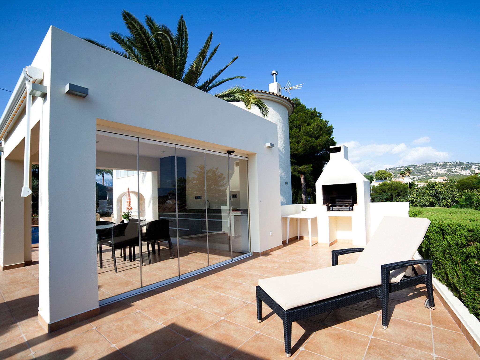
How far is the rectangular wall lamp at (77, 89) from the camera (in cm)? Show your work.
Edges: (65, 87), (88, 93)
Real span ≈ 34.0 cm
Span in the image = √((88 − 65)² + (93 − 87)²) = 24 px
Focal length ≈ 250 px
Depth = focal length × real span ÷ span in the image = 250 × 34.0 ÷ 24 = 354.2 cm
